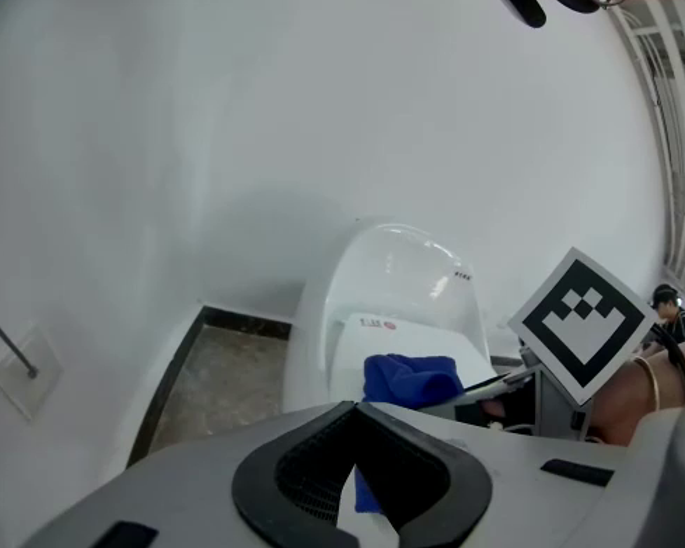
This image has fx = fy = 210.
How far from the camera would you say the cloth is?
roughly 0.170 meters
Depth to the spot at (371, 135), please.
roughly 0.563 meters
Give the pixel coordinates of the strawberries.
I don't see the strawberries anywhere in the frame.
